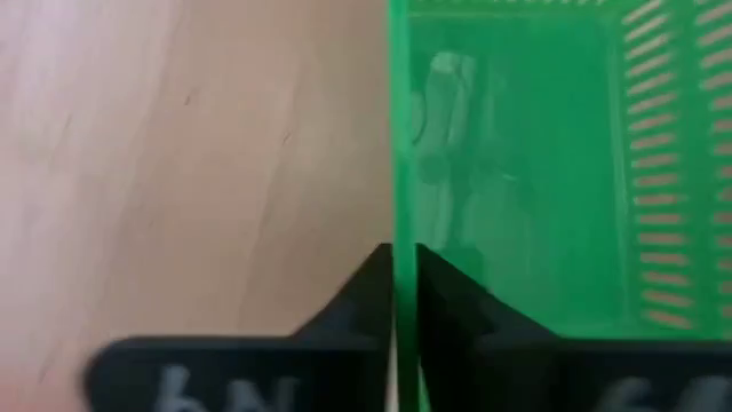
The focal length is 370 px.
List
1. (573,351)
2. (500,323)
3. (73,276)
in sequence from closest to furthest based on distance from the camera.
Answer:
(573,351) → (500,323) → (73,276)

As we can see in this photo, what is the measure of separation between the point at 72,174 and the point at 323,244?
0.088 m

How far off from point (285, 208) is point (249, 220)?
1.3cm

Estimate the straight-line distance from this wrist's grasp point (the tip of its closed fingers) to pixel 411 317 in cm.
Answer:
2.9

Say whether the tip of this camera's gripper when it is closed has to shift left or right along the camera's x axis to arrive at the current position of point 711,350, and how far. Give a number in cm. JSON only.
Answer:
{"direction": "right", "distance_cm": 2.3}

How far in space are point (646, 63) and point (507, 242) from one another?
87 millimetres

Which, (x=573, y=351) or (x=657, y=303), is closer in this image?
(x=573, y=351)

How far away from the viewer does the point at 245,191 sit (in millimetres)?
130

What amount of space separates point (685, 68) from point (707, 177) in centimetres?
3.9

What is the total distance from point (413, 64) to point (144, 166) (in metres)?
0.101

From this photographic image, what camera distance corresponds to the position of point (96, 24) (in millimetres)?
129

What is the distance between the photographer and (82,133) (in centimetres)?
12.5

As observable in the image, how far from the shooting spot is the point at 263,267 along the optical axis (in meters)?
0.128

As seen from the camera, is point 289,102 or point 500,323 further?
point 289,102

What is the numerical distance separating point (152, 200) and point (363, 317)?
0.319 feet

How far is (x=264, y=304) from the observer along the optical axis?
5.00 inches

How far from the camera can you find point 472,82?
136 mm

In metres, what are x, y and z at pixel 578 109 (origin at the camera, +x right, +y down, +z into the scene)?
(0.081, -0.038, 0.141)

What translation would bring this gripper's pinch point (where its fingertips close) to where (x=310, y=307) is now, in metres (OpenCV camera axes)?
(-0.030, 0.016, 0.019)

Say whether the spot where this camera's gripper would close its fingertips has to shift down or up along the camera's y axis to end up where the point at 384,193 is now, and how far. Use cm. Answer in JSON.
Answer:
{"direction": "up", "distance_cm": 2.3}

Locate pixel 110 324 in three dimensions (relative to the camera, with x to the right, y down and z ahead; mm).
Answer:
(-85, 39, 121)

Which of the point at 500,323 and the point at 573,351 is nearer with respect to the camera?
the point at 573,351

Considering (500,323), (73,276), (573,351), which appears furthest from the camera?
(73,276)

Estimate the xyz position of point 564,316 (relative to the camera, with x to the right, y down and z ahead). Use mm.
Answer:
(72, 40, 134)

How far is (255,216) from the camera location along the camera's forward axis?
12.9 centimetres

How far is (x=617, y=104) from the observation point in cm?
14.3

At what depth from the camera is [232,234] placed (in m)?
0.128
